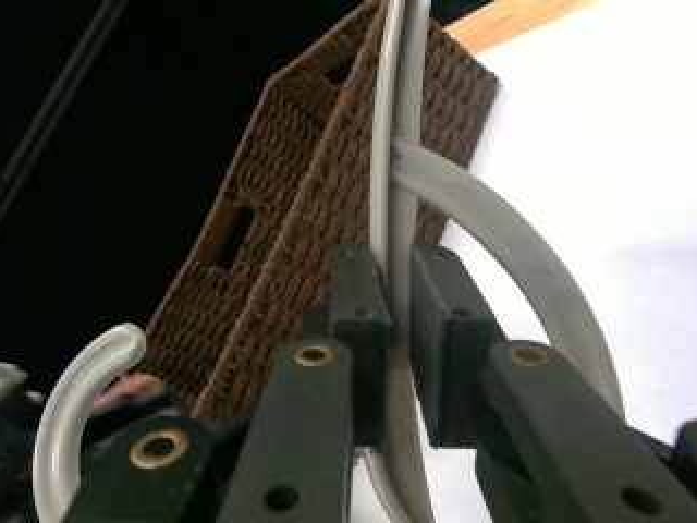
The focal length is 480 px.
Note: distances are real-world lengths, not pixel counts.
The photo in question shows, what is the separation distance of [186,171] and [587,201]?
2.634ft

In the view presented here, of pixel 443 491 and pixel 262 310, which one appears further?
pixel 262 310

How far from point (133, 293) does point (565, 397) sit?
0.945m

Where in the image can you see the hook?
(75, 393)

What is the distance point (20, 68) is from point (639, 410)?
1.004 m

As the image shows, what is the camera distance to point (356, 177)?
330mm

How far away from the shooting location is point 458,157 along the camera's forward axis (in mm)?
371

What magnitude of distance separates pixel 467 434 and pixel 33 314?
0.933 metres

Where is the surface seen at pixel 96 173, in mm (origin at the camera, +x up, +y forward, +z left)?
(160, 849, 455)

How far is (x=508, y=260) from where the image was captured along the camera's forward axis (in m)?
0.091

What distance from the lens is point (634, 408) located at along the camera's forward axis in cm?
21.1

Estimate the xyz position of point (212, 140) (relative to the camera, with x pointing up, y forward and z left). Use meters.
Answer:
(0.241, 0.939, 0.271)

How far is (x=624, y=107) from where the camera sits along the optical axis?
0.932 ft

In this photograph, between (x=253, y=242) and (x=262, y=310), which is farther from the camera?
(x=253, y=242)

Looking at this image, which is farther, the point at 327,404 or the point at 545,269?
the point at 545,269

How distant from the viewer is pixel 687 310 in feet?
0.692

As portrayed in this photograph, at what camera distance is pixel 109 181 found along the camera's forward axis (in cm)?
86.0

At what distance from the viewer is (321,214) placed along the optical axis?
0.319 meters

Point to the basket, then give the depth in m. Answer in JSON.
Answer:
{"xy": [321, 219], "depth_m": 0.319}
